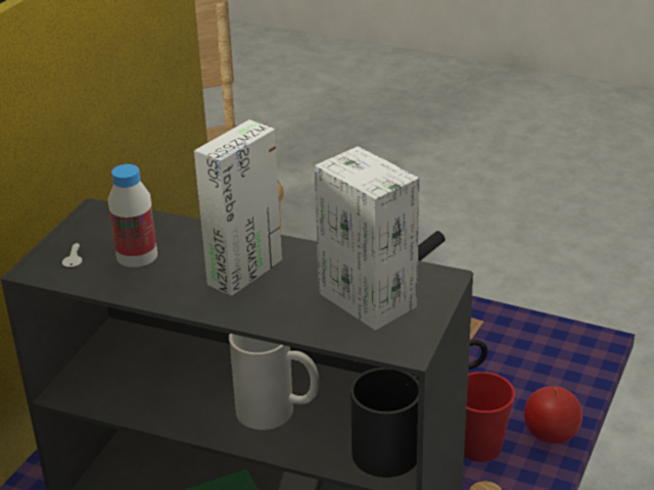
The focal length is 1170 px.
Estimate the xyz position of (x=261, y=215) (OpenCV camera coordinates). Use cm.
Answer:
(-7.3, -3.2, 130.4)

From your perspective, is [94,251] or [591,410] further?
[591,410]

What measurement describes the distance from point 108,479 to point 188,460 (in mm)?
110

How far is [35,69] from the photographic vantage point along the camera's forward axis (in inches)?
61.37

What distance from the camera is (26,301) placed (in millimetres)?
1397

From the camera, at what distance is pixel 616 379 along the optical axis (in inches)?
69.09

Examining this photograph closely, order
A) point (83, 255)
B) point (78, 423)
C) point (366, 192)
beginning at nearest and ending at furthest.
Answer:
1. point (366, 192)
2. point (83, 255)
3. point (78, 423)

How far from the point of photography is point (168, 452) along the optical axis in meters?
1.64

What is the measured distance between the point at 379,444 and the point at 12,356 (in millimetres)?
612

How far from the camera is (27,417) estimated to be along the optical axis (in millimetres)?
1714

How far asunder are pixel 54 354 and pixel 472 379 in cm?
56.3

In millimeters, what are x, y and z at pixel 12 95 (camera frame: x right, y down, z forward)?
(-406, -194, 1528)

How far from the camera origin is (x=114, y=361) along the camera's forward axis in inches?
59.63

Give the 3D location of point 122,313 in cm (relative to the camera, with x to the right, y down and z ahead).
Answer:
(-27.5, 9.3, 158.3)

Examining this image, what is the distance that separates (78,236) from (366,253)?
40.3cm

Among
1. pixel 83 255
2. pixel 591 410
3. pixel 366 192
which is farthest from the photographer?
pixel 591 410

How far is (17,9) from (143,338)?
45.2cm

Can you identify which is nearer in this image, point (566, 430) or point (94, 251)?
point (94, 251)

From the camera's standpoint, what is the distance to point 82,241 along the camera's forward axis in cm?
141.3

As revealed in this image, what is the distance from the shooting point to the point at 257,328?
4.134 ft

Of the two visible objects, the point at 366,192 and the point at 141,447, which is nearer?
the point at 366,192

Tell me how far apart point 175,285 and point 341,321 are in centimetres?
20.2

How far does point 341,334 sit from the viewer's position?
124.7cm
